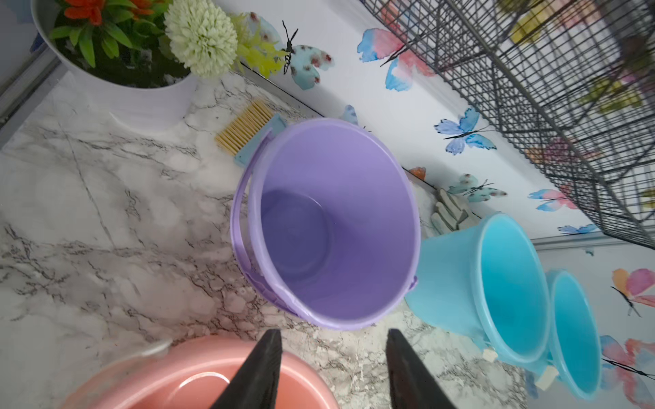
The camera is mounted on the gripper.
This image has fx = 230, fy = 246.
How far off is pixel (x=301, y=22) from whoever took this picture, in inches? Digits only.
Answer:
13.4
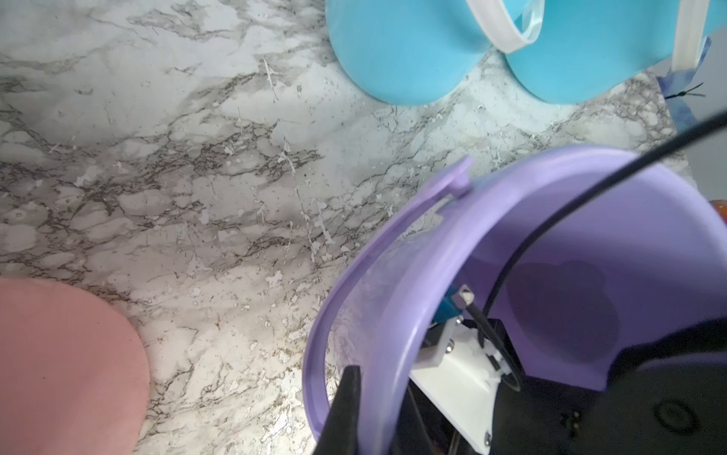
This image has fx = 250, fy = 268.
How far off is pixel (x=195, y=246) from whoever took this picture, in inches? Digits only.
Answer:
9.0
